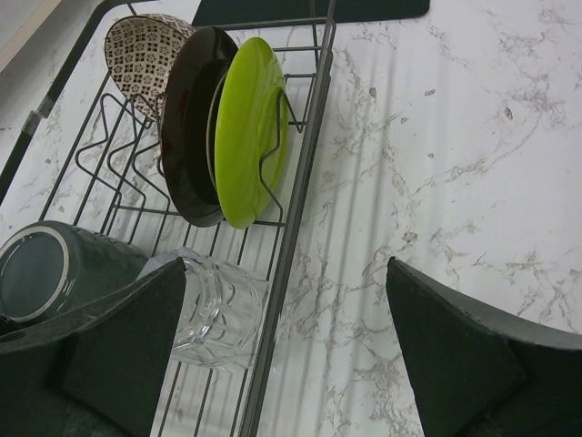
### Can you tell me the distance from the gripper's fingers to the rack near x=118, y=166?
35.5 centimeters

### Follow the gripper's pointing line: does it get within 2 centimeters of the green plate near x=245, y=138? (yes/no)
no

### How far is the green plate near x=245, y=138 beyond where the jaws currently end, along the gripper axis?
11.4 centimeters

